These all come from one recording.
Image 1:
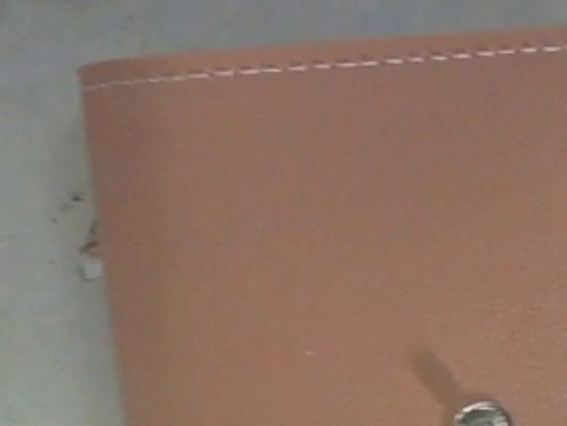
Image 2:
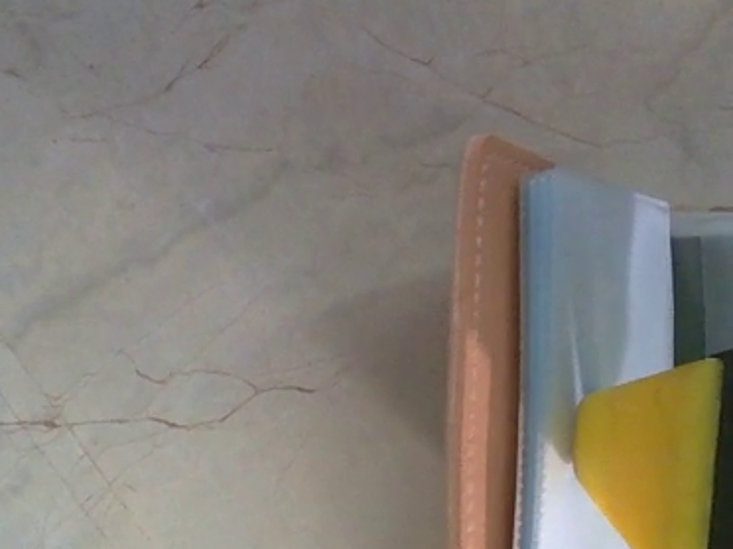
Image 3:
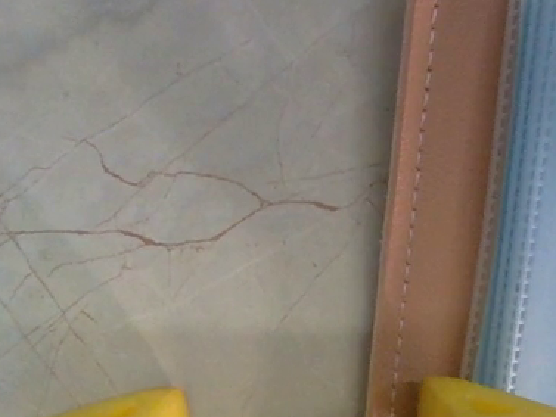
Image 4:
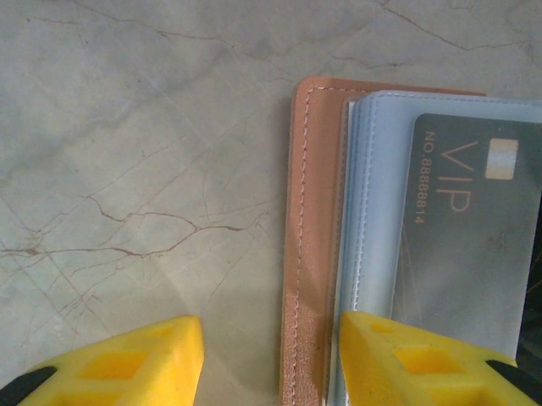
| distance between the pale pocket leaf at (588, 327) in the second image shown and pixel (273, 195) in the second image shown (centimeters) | 6.9 |
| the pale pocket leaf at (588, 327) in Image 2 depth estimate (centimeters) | 13.7 |
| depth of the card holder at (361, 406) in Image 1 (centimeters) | 10.4 |
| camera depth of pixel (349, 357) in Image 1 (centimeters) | 10.4 |
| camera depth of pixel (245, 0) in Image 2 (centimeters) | 16.5 |
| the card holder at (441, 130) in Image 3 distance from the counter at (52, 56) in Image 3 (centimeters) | 5.8 |
